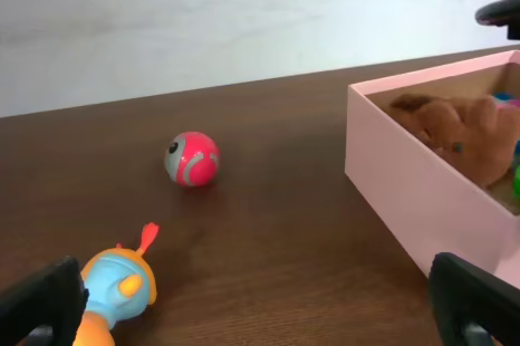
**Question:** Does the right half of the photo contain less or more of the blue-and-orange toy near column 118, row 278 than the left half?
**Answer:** less

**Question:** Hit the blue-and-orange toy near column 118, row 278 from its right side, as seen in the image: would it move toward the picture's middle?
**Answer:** no

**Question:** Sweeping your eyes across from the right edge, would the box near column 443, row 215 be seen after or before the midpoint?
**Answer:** before

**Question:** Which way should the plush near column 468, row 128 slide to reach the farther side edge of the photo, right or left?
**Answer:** left

